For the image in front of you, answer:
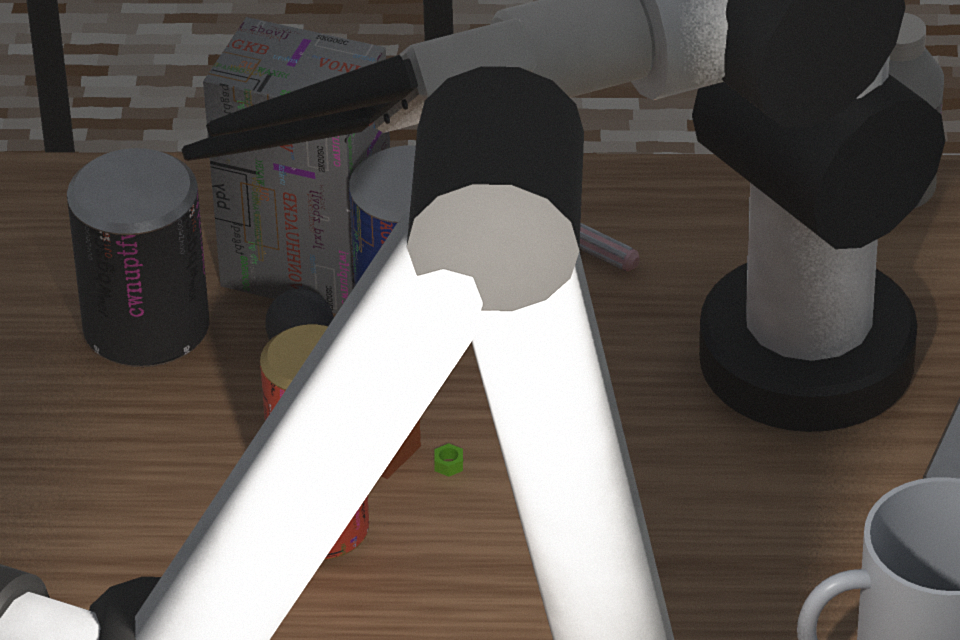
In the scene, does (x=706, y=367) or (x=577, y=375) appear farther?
(x=706, y=367)

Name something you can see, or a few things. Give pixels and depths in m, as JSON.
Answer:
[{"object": "can", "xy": [139, 257], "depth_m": 2.222}]

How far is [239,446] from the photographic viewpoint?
87.93 inches

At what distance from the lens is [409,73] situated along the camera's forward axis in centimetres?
184.3

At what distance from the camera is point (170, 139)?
377.7cm

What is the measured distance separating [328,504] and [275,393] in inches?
17.42

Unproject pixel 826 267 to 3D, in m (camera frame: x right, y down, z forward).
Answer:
(0.191, -0.029, 2.180)

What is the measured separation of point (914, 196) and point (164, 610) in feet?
2.123

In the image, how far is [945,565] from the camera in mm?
2098

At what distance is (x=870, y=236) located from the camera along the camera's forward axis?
7.066 ft

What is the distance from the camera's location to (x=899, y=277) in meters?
2.328

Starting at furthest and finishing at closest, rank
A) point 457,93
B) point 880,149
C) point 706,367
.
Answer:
point 706,367 > point 880,149 > point 457,93

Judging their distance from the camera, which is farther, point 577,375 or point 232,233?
point 232,233

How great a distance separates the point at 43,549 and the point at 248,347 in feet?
0.636

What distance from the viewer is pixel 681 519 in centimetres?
218.3

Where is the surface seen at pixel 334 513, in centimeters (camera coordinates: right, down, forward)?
(-6.1, 8.1, 165.1)

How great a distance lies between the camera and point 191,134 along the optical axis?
378.2cm

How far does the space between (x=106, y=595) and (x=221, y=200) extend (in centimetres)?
61.4
